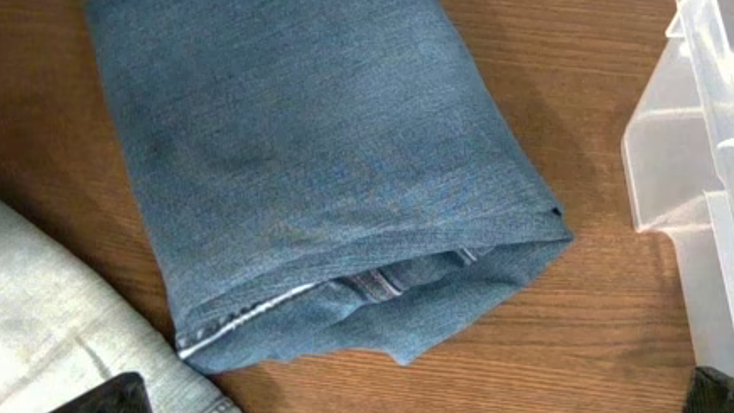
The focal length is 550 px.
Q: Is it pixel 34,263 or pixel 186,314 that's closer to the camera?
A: Pixel 186,314
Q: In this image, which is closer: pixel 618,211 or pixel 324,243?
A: Pixel 324,243
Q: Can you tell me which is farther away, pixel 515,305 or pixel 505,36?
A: Pixel 505,36
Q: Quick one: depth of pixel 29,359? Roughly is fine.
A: 0.28 meters
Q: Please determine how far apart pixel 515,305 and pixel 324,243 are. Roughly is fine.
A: 0.11 meters
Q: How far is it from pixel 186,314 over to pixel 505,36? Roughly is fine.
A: 0.25 meters
